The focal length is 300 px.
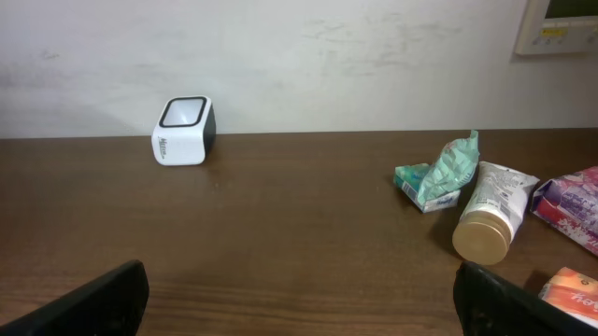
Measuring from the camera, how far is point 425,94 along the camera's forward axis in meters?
0.580

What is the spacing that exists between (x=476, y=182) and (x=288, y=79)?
368 mm

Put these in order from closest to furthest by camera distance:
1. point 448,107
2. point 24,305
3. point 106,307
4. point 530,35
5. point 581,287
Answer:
1. point 106,307
2. point 581,287
3. point 24,305
4. point 530,35
5. point 448,107

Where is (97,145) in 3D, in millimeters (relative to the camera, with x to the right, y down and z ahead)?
(-420, -46, 636)

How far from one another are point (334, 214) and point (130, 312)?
0.324 metres

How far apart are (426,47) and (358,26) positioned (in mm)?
128

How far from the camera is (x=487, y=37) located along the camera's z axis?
0.521m

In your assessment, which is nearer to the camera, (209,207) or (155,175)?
(209,207)

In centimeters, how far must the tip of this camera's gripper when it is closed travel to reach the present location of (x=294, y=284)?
22.3

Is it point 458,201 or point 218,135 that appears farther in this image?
point 218,135

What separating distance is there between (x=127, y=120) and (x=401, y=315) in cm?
64.4

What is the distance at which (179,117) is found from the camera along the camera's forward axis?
0.539 m

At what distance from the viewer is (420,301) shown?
0.908ft

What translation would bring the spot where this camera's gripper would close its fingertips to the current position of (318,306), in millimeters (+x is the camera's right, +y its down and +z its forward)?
(20, 94, 184)

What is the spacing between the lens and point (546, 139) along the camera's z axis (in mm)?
554

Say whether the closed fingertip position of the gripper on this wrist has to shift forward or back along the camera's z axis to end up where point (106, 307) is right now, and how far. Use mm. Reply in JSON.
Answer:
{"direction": "back", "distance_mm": 18}

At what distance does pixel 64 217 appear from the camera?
42.0 centimetres

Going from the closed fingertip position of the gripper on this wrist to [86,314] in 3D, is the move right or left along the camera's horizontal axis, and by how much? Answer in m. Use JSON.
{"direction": "left", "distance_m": 0.049}

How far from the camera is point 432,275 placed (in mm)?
301

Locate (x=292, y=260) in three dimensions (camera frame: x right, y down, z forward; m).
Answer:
(-0.004, 0.102, 0.329)

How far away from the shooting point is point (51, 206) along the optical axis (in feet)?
1.450

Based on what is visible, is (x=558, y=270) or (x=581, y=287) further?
(x=558, y=270)

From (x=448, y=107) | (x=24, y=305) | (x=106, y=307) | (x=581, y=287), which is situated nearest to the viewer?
(x=106, y=307)

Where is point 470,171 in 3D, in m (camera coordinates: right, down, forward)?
(0.195, 0.005, 0.338)

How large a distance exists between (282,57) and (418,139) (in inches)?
11.85

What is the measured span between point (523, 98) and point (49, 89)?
3.129 ft

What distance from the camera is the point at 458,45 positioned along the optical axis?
0.531m
